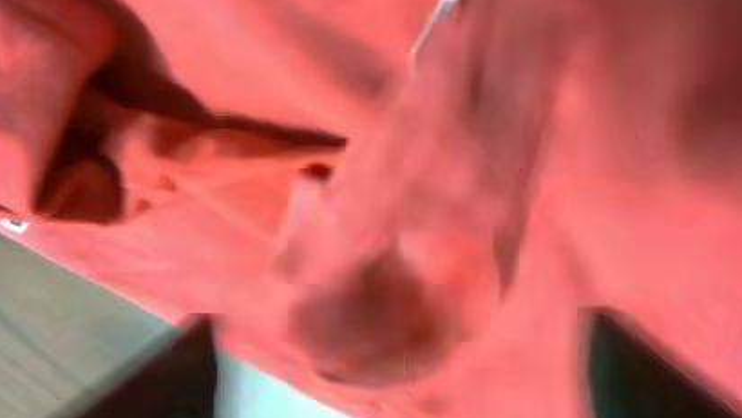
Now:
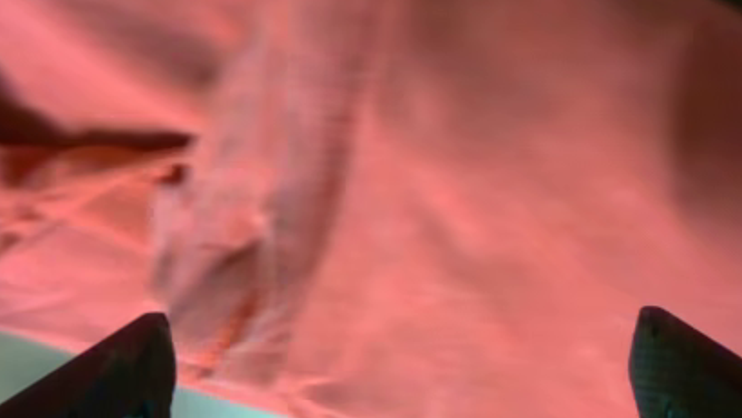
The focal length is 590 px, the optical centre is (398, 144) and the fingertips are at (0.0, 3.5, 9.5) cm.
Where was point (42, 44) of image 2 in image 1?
[211, 26]
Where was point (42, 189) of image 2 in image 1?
[186, 162]
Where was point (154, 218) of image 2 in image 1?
[288, 208]
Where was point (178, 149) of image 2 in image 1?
[330, 148]
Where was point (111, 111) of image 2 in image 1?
[262, 102]
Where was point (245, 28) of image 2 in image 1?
[419, 44]
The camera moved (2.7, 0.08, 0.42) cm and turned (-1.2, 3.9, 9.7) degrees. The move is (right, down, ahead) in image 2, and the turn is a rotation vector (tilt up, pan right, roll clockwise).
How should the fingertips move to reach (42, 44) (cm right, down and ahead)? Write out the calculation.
In image 1: (211, 26)
Lens distortion: small
With the camera's turn undone = (211, 26) rotated by (1.2, -3.9, -9.7) degrees = (146, 48)
Parallax in x = 146 − 42 = 104 px
Pixels from centre = 146 − 398 = -252 px
Depth = (focal length × move right − pixels from centre × move ahead) / parallax = (590 × 2.7 − (-252) × 0.42) / 104 = (1593 − (-105.84)) / 104 = 1698.84 / 104 = 16.3 cm
Right of the camera = (x − centre x) × depth / focal length = (42 − 398) × 16.3 / 590 = -9.8 cm
Down from the camera = (y − centre y) × depth / focal length = (44 − 144) × 16.3 / 590 = -2.8 cm
Offset = (right, down, depth) − fingertips = (-9.8, -2.8, 16.3) − (0.0, 3.5, 9.5) = (-9.8, -6.3, 6.8) cm
If I closed now, would that point be between the fingertips? no
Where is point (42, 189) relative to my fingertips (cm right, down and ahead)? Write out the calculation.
In image 1: (186, 162)
Lens distortion: small
With the camera's turn undone = (186, 162) rotated by (1.2, -3.9, -9.7) degrees = (145, 190)
Parallax in x = 145 − 42 = 103 px
Pixels from centre = 145 − 398 = -253 px
Depth = (focal length × move right − pixels from centre × move ahead) / parallax = (590 × 2.7 − (-253) × 0.42) / 103 = (1593 − (-106.26)) / 103 = 1699.26 / 103 = 16.5 cm
Right of the camera = (x − centre x) × depth / focal length = (42 − 398) × 16.5 / 590 = -10.0 cm
Down from the camera = (y − centre y) × depth / focal length = (189 − 144) × 16.5 / 590 = 1.3 cm
Offset = (right, down, depth) − fingertips = (-10.0, 1.3, 16.5) − (0.0, 3.5, 9.5) = (-10.0, -2.2, 7.0) cm
If I closed now, would that point be between the fingertips? no
